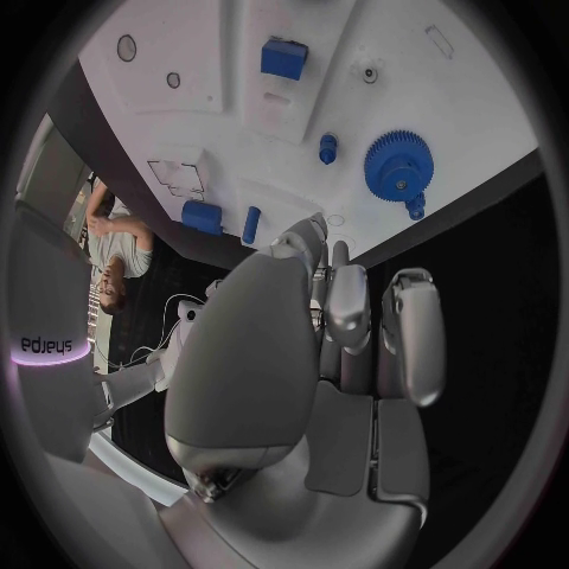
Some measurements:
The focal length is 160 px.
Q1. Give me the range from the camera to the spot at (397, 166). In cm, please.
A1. 9.1 cm

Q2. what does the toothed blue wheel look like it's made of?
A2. It looks like blue plastic, possibly 3D printed.

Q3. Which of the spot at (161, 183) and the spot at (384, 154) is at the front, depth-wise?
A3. the spot at (384, 154)

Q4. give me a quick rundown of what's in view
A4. A grey robot hand reaches toward a white work surface with several blue parts on it, including a toothed wheel, a block and some cylindrical pieces. The surface also has some holes and outlined shapes. At the left there's a robot body marked "sharpa" and a person in a light shirt in the background, who appears upside down.

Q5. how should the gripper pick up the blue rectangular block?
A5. Grip it across two opposite flat sides and lift it straight off the surface.

